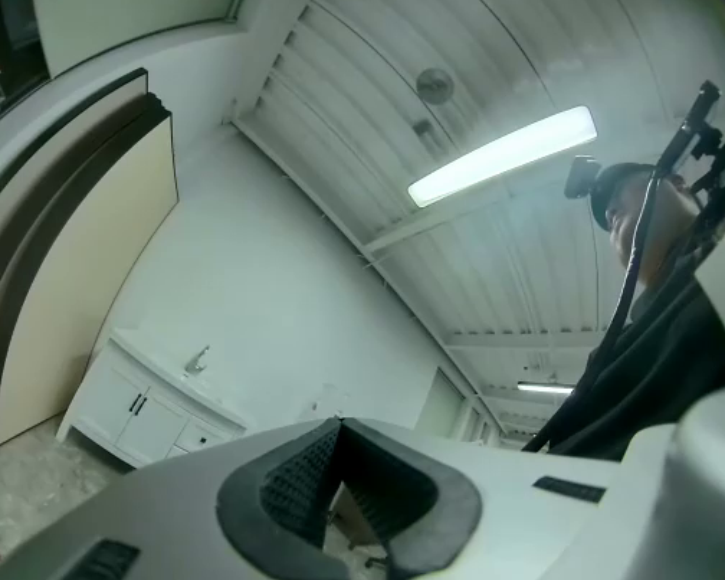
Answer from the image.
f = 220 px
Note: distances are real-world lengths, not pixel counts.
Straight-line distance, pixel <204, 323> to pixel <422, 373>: 281 centimeters.
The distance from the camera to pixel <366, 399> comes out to 229 centimeters.
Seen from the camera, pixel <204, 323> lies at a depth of 145 centimeters.
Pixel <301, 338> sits 195 centimeters from the camera.
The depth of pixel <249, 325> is 168 centimeters.
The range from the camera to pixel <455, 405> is 374 centimeters.
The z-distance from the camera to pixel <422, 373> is 300 centimeters.
